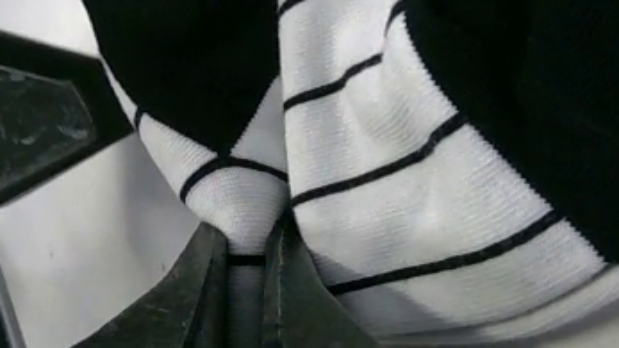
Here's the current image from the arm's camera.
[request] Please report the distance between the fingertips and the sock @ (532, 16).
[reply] roughly 78 mm
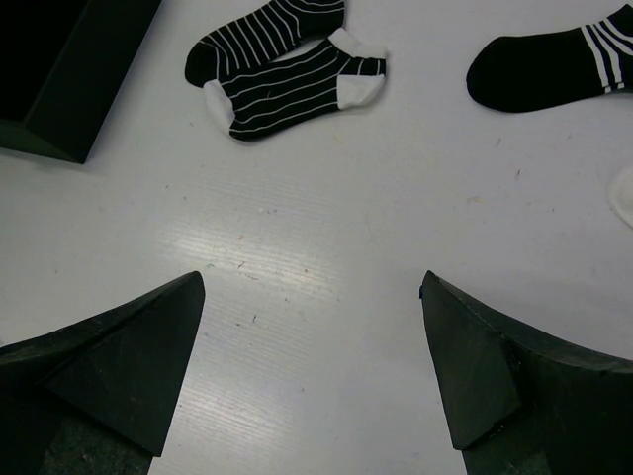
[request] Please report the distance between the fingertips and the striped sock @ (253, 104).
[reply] roughly 307 mm
